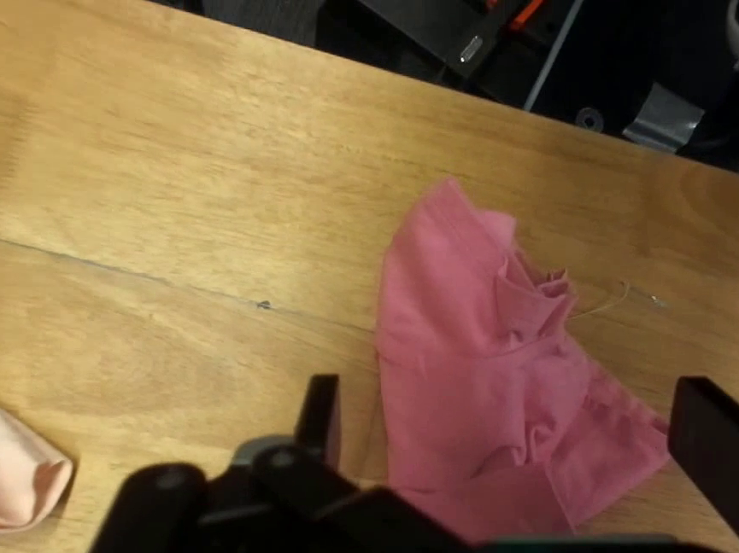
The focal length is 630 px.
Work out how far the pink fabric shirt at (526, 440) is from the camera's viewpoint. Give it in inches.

11.2 in.

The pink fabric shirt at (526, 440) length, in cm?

My estimate is 17.0 cm.

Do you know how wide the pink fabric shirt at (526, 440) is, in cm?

My estimate is 10.4 cm.

